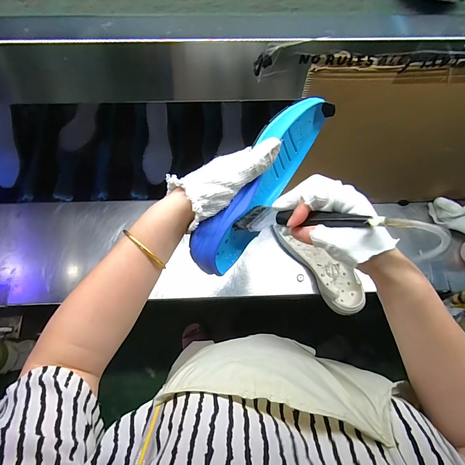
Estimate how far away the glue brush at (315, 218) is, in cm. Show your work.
Edges: (232, 226), (383, 219)
Actual size across the view ≈ 16.0 cm
Size in pixels = √((383 − 232)² + (226 − 219)²) = 151 px
Focal length ≈ 310 px
Depth = focal length × actual size ÷ size in pixels = 310 × 16.0 ÷ 151 = 32.8 cm
